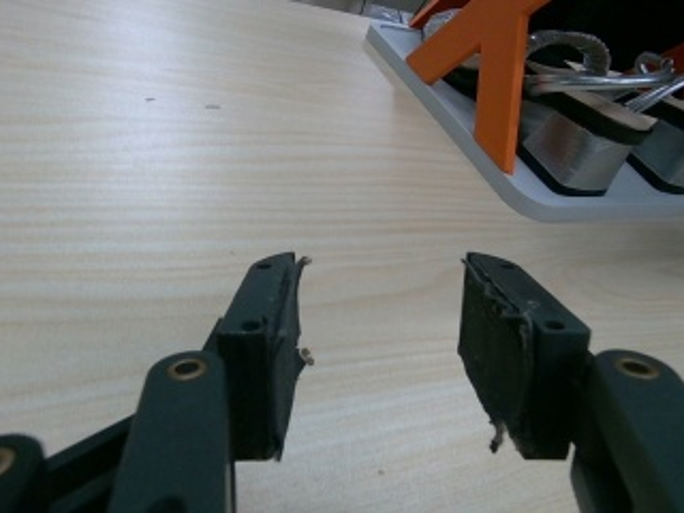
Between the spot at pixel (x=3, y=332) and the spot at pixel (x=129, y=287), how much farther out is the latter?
0.9 inches
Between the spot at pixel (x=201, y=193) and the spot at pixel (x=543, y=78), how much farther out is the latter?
2.3 inches
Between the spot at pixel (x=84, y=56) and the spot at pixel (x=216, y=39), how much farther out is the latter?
2.6 inches
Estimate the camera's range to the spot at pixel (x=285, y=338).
3.1 inches
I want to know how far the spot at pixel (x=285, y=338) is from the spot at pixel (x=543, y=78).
10.0 inches
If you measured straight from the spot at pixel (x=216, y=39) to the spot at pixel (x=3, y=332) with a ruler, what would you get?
10.0 inches
